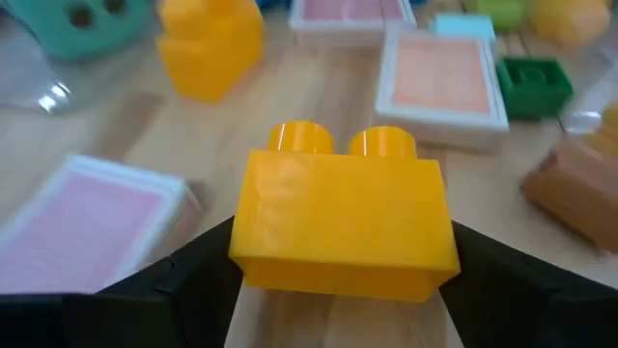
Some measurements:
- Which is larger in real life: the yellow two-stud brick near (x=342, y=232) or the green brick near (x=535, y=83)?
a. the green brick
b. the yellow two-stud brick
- b
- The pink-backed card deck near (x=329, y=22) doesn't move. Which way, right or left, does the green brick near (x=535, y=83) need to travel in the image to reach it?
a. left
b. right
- a
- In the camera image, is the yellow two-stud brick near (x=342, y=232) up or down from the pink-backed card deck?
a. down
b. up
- a
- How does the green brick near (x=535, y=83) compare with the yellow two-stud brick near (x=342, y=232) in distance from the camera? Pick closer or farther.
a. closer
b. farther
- b
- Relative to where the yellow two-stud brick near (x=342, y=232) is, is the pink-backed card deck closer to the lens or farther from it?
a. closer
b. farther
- b
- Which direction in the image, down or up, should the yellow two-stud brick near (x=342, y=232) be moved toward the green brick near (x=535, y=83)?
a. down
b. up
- b
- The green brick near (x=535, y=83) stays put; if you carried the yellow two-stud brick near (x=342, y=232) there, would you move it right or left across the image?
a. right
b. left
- a
